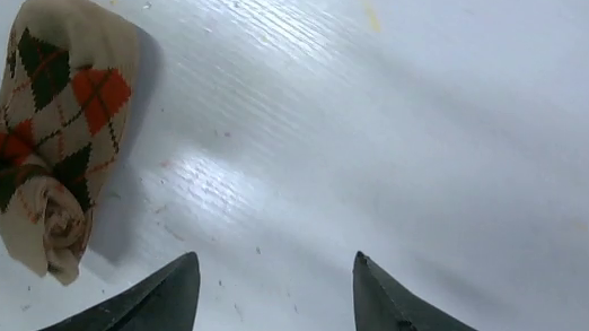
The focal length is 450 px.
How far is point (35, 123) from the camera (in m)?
0.248
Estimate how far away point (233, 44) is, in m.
0.240
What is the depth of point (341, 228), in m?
0.245
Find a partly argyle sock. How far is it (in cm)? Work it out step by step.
Location: (71, 63)
Endpoints: (6, 245), (87, 0)
Size in pixels = √((87 − 6)² + (245 − 0)²) = 258 px
Actual size ≈ 13.7 cm
Distance from the camera = focal length × actual size / size in pixels = 450 × 13.7 / 258 = 23.9 cm
